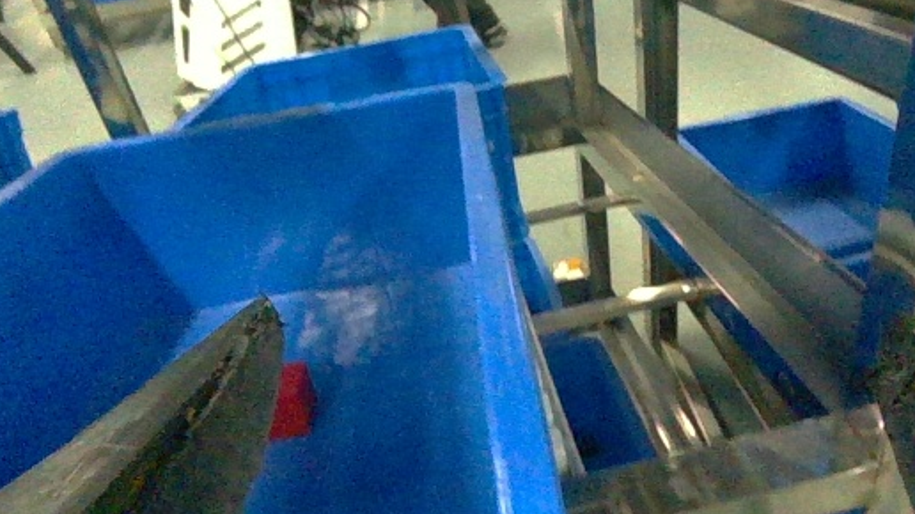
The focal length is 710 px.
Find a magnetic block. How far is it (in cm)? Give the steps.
Location: (297, 399)
Edge pixels: (289, 438), (304, 361)
Apparent size = sqrt((304 - 289)**2 + (438 - 361)**2) = 78 px
True size ~ 5.1 cm
Distance = focal length * true size / apparent size = 710 * 5.1 / 78 = 46.4 cm
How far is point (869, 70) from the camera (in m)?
0.518
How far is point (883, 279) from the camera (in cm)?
38.2
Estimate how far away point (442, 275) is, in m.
0.642
